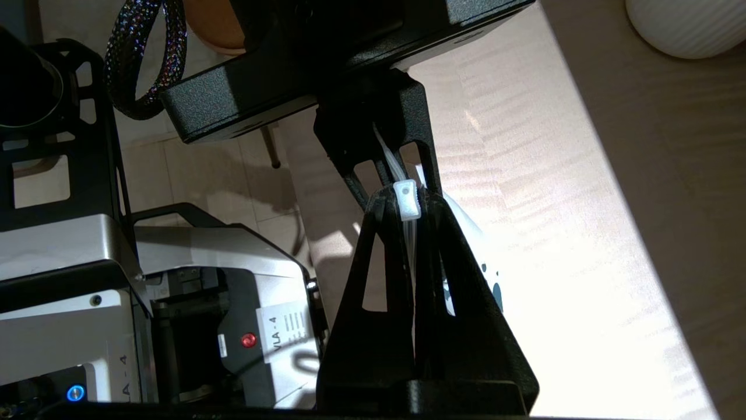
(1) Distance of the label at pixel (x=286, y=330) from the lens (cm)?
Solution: 70.6 centimetres
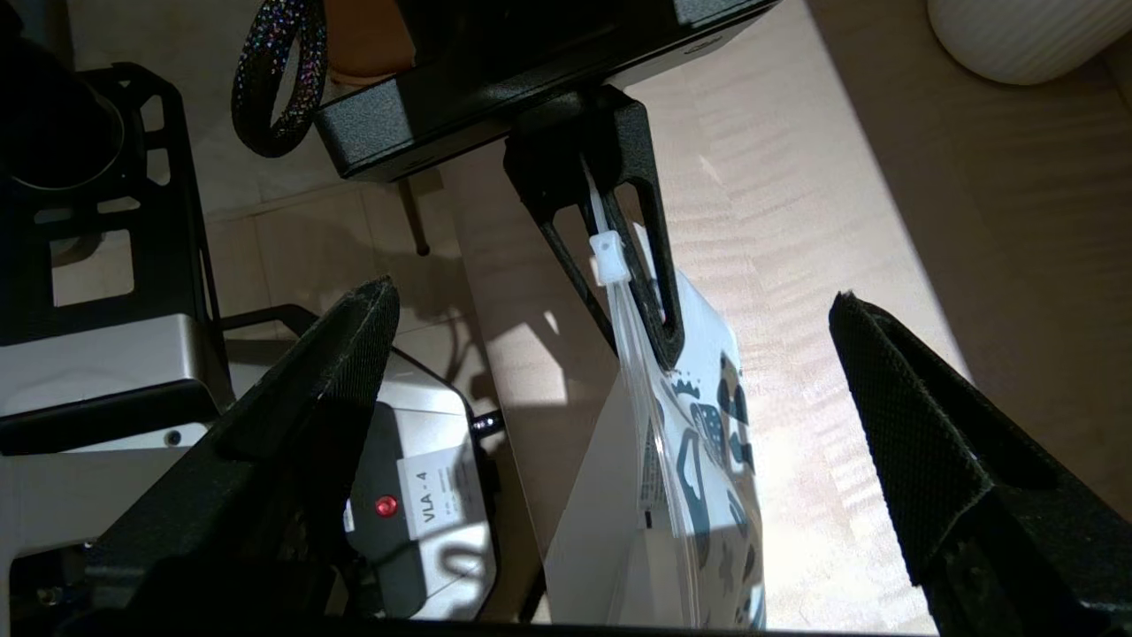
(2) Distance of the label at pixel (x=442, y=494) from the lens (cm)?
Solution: 72.5 centimetres
